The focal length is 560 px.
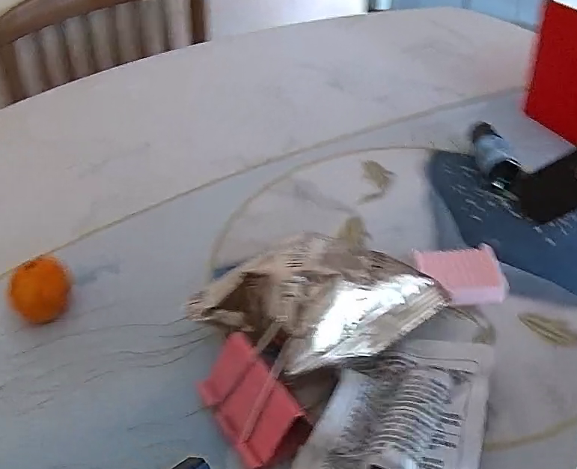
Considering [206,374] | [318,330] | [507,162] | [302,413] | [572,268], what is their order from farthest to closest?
[507,162] > [572,268] > [206,374] > [318,330] > [302,413]

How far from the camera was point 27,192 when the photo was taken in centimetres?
40.4

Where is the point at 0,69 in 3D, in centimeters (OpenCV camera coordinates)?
(-59.9, -35.4, 101.0)

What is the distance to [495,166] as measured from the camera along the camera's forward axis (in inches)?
13.70

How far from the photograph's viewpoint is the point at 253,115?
0.467 metres

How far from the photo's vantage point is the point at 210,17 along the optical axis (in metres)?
1.271

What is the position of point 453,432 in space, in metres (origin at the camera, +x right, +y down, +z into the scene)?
(0.062, 0.075, 0.198)

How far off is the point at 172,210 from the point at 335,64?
272mm

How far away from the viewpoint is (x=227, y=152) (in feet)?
1.366

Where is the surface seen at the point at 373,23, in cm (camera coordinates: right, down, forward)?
(9.6, -27.0, 67.3)

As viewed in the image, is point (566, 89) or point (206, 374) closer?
point (206, 374)

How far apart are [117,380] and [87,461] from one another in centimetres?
4.4

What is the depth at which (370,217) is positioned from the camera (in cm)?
33.8

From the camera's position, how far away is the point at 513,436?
209 mm

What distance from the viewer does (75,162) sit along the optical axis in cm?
43.1

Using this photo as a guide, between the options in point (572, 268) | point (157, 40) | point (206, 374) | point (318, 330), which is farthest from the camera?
point (157, 40)

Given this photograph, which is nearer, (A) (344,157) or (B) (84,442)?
(B) (84,442)

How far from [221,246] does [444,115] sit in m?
0.233

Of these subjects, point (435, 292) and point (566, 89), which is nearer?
point (435, 292)

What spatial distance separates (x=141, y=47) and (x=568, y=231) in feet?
3.504

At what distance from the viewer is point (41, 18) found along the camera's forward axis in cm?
100.6

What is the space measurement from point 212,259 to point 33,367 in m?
0.116

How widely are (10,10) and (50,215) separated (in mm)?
839
